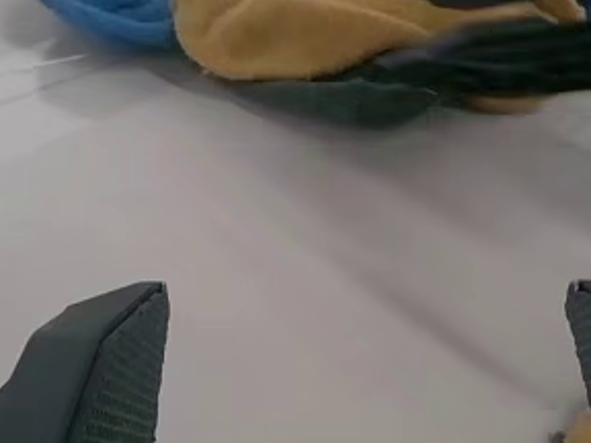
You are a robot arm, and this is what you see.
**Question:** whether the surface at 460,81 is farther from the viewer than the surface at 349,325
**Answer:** Yep

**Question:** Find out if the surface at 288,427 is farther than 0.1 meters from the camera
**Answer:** Yep

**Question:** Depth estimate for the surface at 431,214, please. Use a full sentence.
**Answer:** The surface at 431,214 has a depth from the camera of 0.260 meters.

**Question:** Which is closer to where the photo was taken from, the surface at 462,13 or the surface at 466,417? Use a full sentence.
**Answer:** Out of the surface at 462,13 and the surface at 466,417, closest to the camera is the surface at 466,417.

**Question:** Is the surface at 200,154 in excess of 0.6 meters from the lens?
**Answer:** Nope

